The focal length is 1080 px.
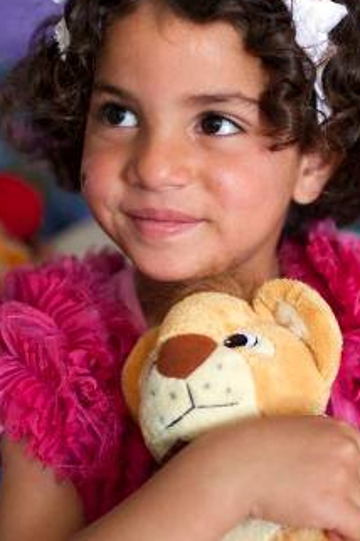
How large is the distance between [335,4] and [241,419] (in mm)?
352

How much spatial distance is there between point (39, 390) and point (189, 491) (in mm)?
174

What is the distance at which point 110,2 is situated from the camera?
2.65 ft

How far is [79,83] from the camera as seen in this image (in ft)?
2.84

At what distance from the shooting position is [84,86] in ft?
2.84

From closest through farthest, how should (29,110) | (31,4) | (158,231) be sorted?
(158,231) → (29,110) → (31,4)

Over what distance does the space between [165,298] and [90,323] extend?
0.07 metres

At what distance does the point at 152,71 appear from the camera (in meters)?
0.77

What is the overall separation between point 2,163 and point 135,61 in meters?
1.14

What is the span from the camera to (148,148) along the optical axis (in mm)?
762

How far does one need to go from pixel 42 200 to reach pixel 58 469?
93 centimetres

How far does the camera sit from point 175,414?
2.08 ft

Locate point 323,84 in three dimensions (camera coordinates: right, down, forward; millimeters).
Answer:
(113, -145, 857)

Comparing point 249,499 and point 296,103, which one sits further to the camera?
point 296,103

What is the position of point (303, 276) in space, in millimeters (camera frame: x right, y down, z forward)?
(101, 5, 881)

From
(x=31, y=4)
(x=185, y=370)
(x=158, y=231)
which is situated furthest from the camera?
(x=31, y=4)

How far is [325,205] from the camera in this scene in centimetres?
98

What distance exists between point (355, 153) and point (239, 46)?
0.20 metres

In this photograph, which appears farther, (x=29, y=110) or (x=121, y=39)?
(x=29, y=110)

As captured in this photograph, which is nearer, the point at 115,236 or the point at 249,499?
the point at 249,499

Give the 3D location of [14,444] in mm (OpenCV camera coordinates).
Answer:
(-117, 123, 763)

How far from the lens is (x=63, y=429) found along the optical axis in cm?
76

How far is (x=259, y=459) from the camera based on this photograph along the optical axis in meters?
0.64
